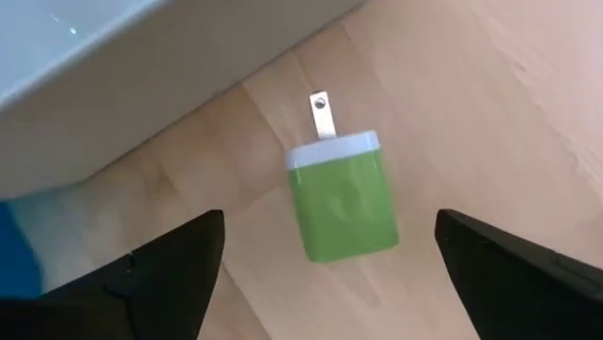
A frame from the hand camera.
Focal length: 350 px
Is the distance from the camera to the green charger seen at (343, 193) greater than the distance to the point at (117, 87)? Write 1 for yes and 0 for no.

1

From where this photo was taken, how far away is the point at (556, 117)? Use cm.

The point at (556, 117) sits about 13.5cm away.

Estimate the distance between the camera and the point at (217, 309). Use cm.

That's 14.2cm.

